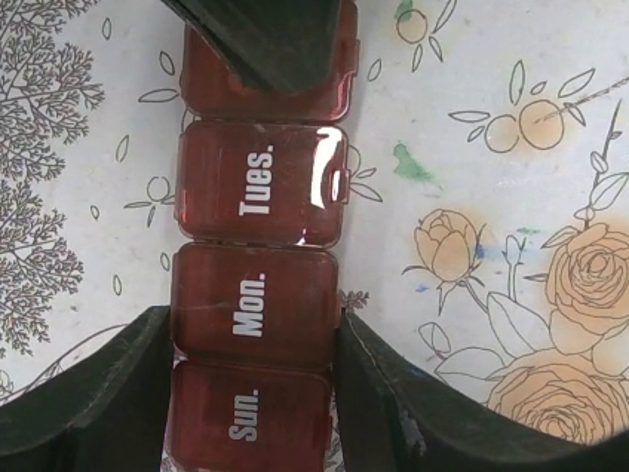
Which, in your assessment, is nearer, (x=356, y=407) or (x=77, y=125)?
(x=356, y=407)

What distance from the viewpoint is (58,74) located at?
156mm

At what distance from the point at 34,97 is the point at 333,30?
0.302 feet

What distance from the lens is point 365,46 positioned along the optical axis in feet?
0.51

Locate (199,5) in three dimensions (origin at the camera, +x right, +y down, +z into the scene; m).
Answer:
(-0.018, -0.035, 0.089)

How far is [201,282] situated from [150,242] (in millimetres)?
31

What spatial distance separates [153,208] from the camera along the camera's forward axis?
0.16 meters

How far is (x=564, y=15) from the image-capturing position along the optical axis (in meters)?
0.15

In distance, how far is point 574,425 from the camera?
15.9 centimetres

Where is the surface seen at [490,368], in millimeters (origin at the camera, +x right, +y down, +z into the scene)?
(47, 35, 159)

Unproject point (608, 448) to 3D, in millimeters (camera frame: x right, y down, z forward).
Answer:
(19, 14, 38)

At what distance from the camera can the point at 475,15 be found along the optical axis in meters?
0.15

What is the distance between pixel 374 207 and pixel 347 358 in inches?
1.92

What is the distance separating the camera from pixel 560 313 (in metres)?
0.16

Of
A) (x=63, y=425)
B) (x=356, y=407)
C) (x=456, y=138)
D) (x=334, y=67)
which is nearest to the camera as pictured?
(x=63, y=425)

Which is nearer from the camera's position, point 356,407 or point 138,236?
point 356,407

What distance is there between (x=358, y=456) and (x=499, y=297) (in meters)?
0.07

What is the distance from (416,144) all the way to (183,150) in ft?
0.20

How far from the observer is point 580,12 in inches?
6.08

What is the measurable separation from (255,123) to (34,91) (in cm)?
7.0

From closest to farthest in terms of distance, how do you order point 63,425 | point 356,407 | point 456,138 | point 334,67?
point 63,425
point 356,407
point 334,67
point 456,138

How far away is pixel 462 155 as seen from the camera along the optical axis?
15.6 cm
